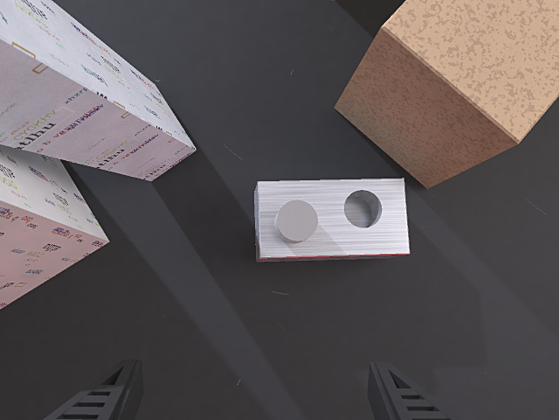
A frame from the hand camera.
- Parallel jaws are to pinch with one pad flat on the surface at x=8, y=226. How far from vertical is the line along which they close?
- 90°
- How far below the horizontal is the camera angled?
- 80°
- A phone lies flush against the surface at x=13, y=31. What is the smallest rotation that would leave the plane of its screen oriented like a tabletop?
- 77°
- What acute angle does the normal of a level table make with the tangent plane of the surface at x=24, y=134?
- 0°
